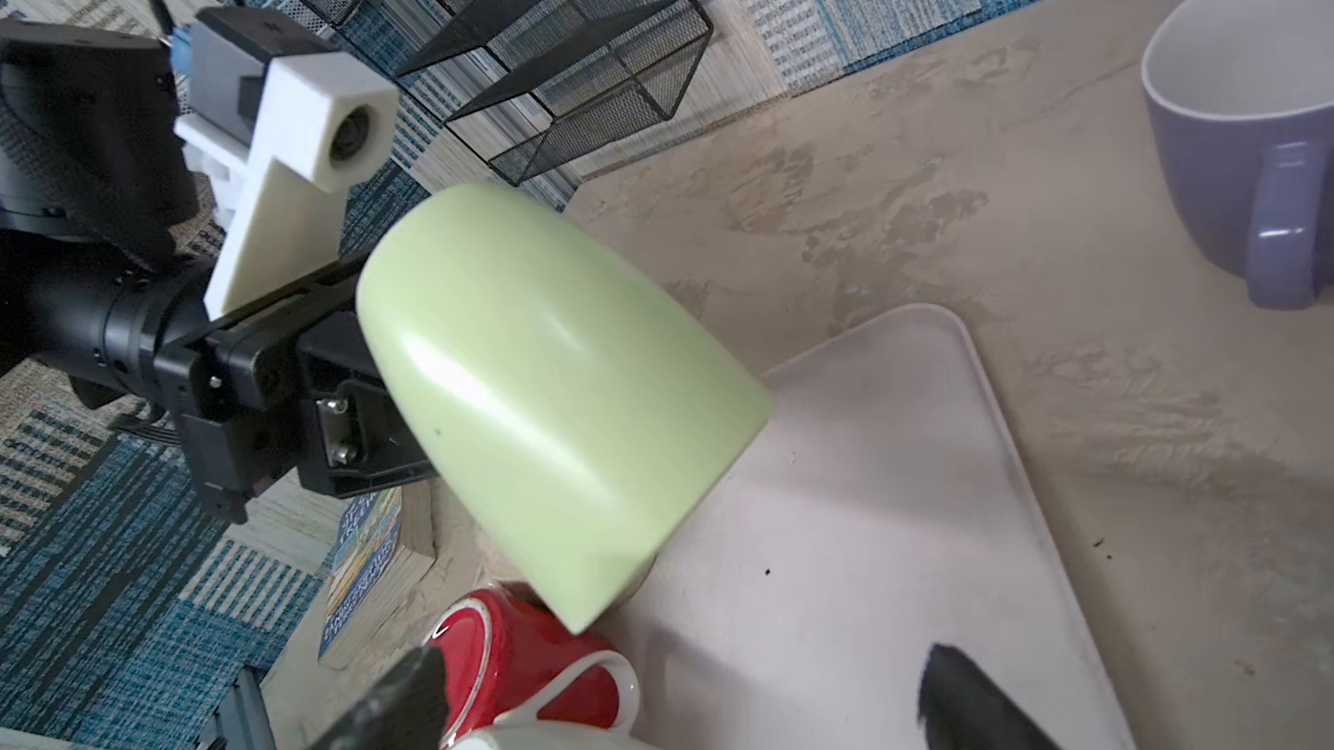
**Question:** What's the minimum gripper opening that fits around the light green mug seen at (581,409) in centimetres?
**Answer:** 7

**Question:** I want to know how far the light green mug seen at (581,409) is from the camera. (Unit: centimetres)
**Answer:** 13

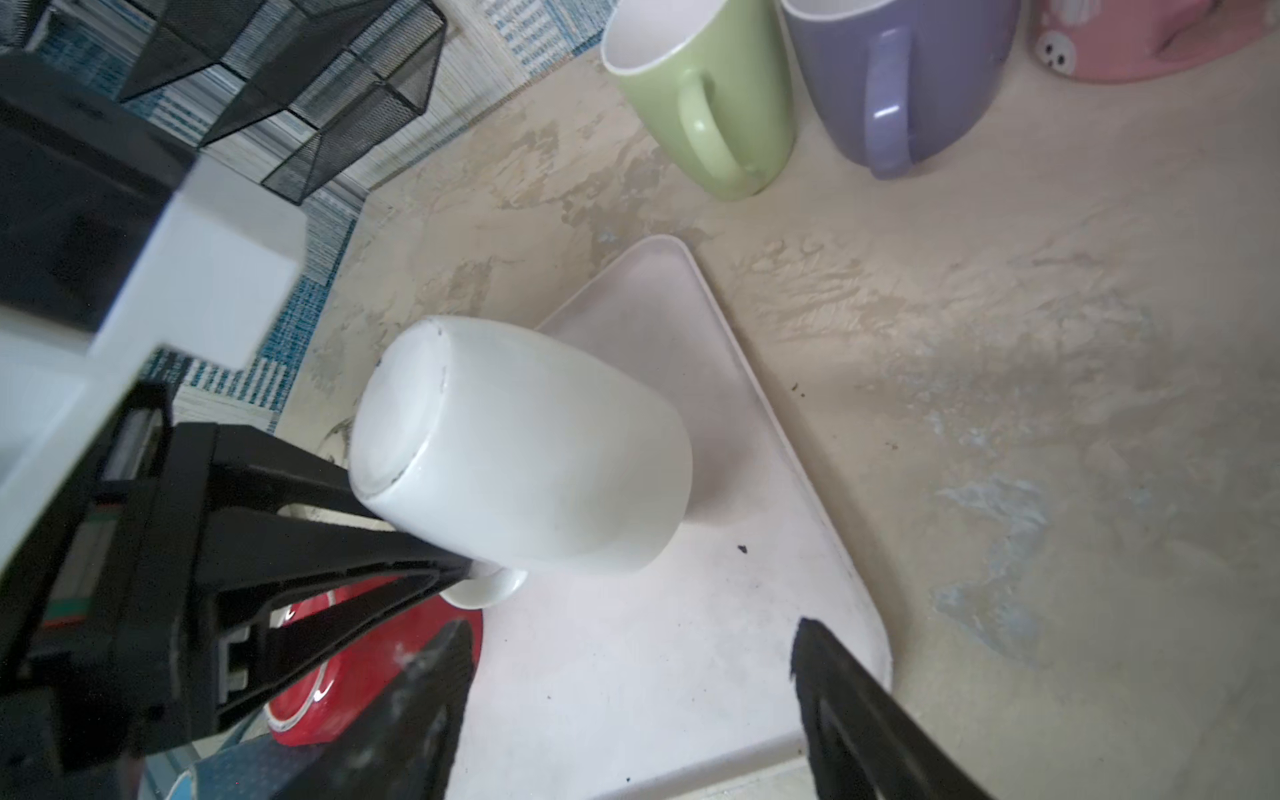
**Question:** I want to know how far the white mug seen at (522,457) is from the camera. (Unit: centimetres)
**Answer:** 13

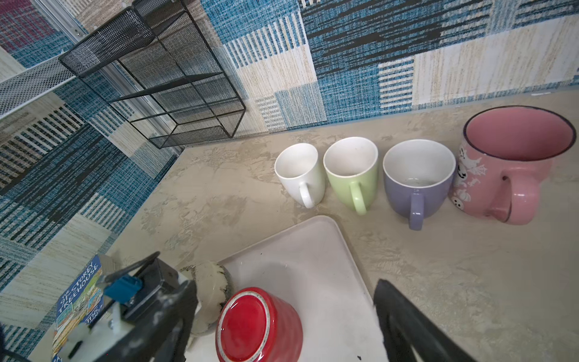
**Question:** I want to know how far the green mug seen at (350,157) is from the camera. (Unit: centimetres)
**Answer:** 36

